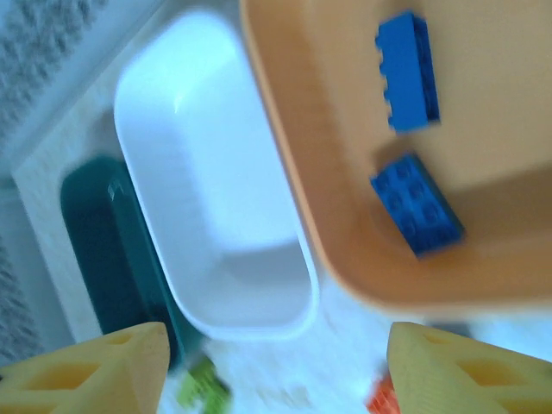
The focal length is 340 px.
Input: From the camera's view, to which side is the blue lego seen at (403,38) displaced from the gripper, left or right?
Output: Right.
Input: Which gripper side, left or right, should face away from the blue lego seen at (403,38) for a sideways push, as the camera sees it?
Output: Left.
